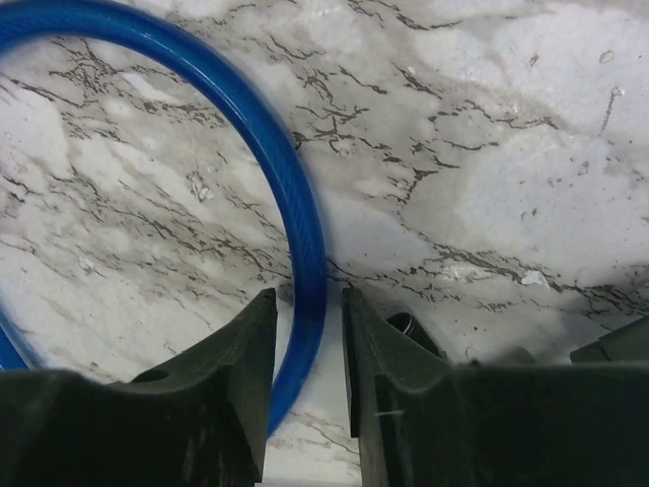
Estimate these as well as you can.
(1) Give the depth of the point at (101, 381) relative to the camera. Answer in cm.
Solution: 19.9 centimeters
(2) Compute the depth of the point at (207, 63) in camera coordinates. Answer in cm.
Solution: 12.3 centimeters
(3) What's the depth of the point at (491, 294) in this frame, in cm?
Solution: 14.2 centimeters
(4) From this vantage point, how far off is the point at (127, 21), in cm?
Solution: 12.3 centimeters
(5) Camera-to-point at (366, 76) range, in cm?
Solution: 12.2 centimeters
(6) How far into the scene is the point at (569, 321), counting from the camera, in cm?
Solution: 14.1 centimeters
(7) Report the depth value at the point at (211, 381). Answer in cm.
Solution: 7.0 centimeters
